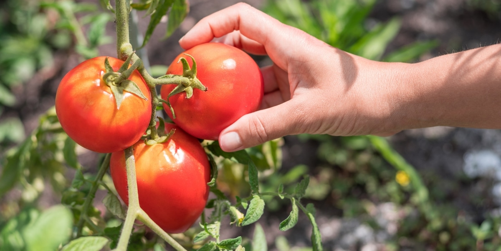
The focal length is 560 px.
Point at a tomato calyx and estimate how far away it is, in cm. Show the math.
Position in the image: (183, 82)
Opposite edges: (170, 111), (194, 58)
Size in the image = √((194 - 170)² + (111 - 58)²) = 58 px
True size ≈ 4.0 cm
Depth = focal length × true size / size in the image = 560 × 4.0 / 58 = 38.6 cm
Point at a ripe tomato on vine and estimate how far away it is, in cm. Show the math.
Position in the image: (168, 180)
Opposite edges: (137, 141), (197, 218)
Size in the image = √((197 - 137)² + (218 - 141)²) = 98 px
True size ≈ 6.8 cm
Depth = focal length × true size / size in the image = 560 × 6.8 / 98 = 38.9 cm
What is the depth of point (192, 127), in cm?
40.7
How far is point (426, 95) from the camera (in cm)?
45.2
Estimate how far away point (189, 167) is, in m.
0.40
